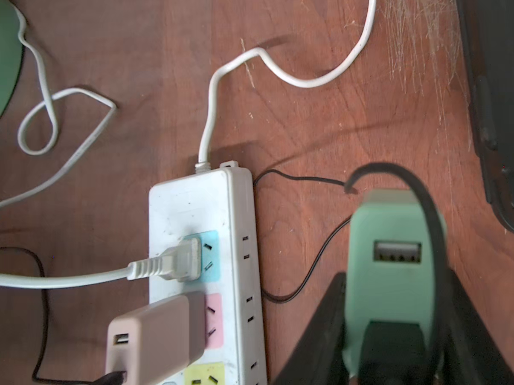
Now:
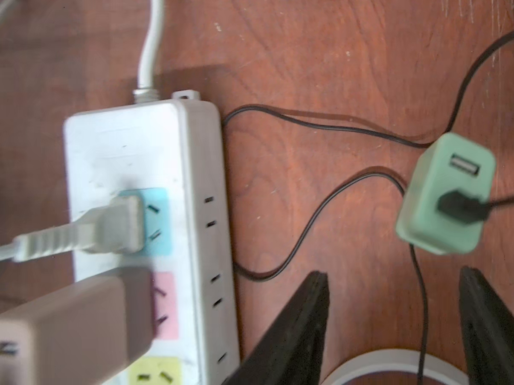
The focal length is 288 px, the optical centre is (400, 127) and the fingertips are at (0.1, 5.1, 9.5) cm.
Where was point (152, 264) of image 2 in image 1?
[206, 289]
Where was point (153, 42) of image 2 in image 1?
[209, 129]
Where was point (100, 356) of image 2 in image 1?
[174, 350]
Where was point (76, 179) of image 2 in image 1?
[154, 231]
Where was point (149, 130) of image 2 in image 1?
[207, 190]
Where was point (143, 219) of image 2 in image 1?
[201, 254]
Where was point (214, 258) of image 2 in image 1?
[248, 283]
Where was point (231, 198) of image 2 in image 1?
[259, 239]
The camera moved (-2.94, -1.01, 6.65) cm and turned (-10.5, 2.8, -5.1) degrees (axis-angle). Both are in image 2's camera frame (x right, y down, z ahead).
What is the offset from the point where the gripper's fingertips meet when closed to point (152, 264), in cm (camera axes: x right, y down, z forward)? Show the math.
In image 1: (206, 289)
Lens distortion: small, but non-square pixels can throw off triangulation
Estimated depth ≈ 15.1 cm
Right of the camera ≈ -13.0 cm
Down from the camera ≈ 6.8 cm
From the fingertips = (right, down, depth) - fingertips = (-13.0, 6.8, 15.1) - (0.1, 5.1, 9.5) = (-13.1, 1.7, 5.6) cm
Between the fingers? no
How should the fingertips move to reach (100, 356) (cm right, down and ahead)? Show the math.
In image 1: (174, 350)
Lens distortion: small
Without the rotation = (174, 350) rotated by (10.5, -2.8, 5.1) degrees = (161, 263)
Disparity in y = 263 - 356 = -93 px
Pixels from centre = 263 - 127 = 136 px
Depth = (focal length × move down - pixels from centre × move ahead) / disparity = (288 × (-1.01) - 136 × 6.65) / (-93) = (-290.88 - 904.4) / (-93) = -1195.28 / (-93) = 12.9 cm
Right of the camera ≈ -13.5 cm
Down from the camera ≈ 9.6 cm
From the fingertips = (right, down, depth) - fingertips = (-13.5, 9.6, 12.9) - (0.1, 5.1, 9.5) = (-13.6, 4.5, 3.4) cm
Between the fingers? no
